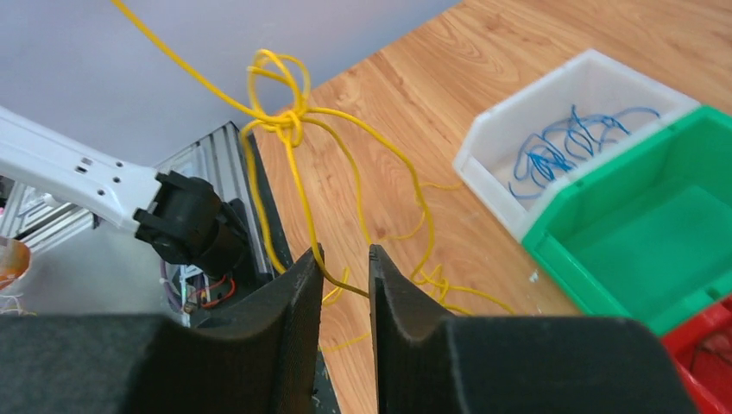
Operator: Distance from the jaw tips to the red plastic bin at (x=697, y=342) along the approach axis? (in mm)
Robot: 7
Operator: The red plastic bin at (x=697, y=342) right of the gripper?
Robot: yes
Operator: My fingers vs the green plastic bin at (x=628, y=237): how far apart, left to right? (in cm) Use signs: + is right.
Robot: 25.4
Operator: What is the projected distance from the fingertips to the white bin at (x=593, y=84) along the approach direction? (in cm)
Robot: 26.7
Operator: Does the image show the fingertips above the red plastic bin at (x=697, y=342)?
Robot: yes
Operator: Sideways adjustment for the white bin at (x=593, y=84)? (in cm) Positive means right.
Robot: 24.8
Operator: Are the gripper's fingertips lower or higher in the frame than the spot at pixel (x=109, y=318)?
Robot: higher
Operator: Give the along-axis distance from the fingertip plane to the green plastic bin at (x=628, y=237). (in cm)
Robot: 11.8
